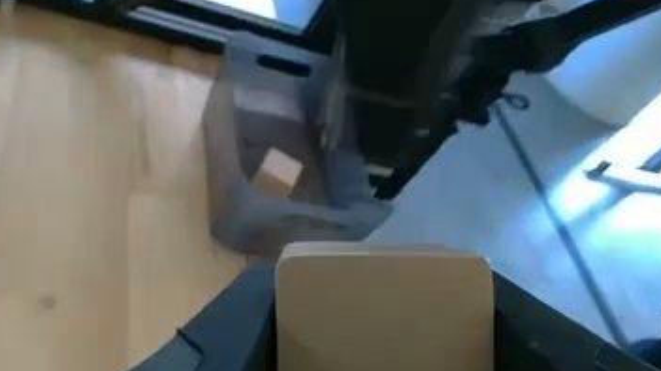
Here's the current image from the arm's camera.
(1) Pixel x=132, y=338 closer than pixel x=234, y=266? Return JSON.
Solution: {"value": true}
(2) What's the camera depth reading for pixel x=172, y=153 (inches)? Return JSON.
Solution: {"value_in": 21.5}
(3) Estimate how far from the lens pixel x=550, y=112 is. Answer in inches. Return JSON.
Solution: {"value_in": 122.9}
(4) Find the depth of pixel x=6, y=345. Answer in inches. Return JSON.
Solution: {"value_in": 14.6}
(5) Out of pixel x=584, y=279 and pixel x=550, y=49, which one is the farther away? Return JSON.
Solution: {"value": "pixel x=584, y=279"}
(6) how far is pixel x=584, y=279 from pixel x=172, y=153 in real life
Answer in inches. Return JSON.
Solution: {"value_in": 79.3}
